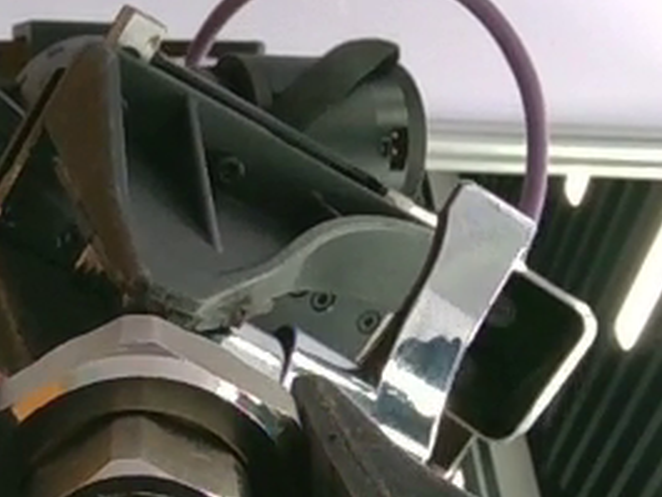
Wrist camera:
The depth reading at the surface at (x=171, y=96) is 22.0 cm.
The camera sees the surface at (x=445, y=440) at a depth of 30.0 cm.
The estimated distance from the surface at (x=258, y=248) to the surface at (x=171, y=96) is 4.1 cm.
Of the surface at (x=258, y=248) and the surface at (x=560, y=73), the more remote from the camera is the surface at (x=560, y=73).
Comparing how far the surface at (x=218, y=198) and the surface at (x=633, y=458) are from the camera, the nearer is the surface at (x=218, y=198).
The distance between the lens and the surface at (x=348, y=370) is 19.0 cm.
